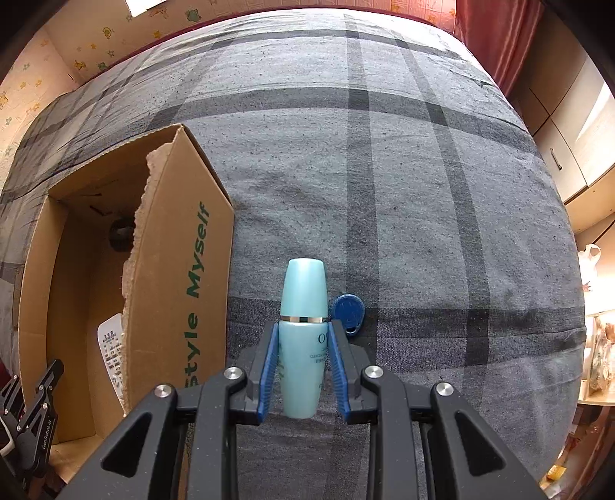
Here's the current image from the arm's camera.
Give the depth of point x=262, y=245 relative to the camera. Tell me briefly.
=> I'd estimate 205 mm.
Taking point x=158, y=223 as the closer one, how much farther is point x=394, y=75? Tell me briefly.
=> Estimated 171 mm.
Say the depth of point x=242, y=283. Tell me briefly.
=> Roughly 198 mm.
